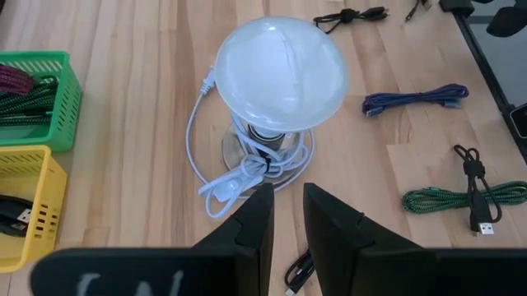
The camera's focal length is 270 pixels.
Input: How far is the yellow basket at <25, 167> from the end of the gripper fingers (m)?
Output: Distance is 0.316 m.
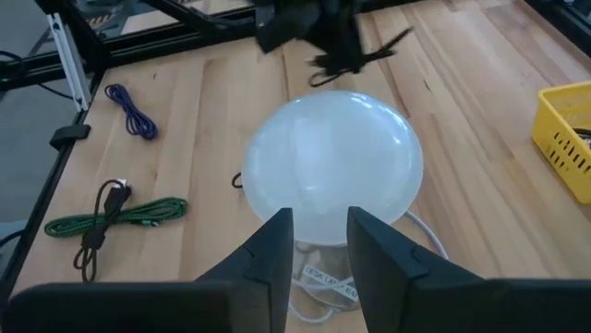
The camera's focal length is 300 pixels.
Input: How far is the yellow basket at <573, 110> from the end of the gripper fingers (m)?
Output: Distance is 0.350 m.
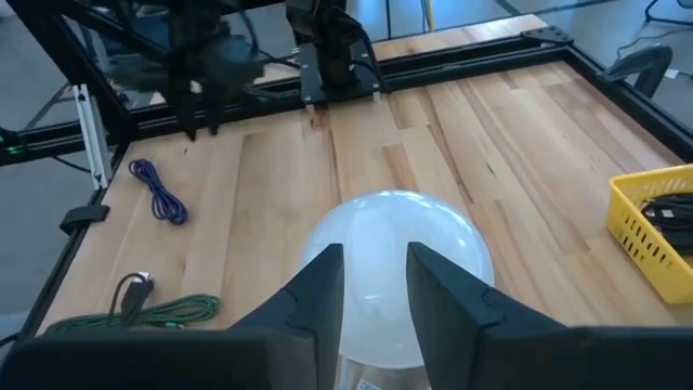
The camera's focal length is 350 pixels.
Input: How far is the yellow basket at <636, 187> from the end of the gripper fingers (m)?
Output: Distance is 0.336 m.
